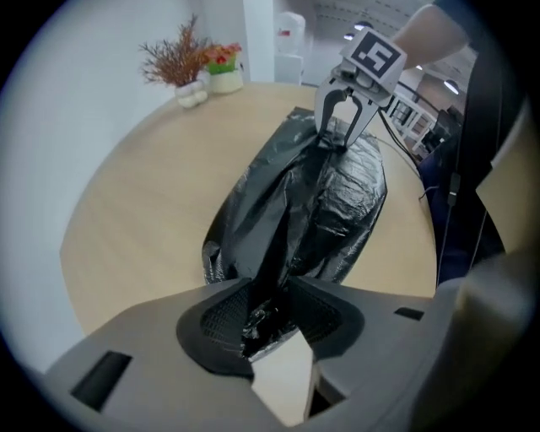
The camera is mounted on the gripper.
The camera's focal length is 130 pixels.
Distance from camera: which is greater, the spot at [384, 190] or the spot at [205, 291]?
spot at [384, 190]

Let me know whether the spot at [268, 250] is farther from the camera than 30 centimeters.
no

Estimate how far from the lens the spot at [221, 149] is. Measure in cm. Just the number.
20.5

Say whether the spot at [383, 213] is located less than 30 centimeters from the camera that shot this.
yes

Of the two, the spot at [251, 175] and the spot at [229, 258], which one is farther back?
spot at [251, 175]

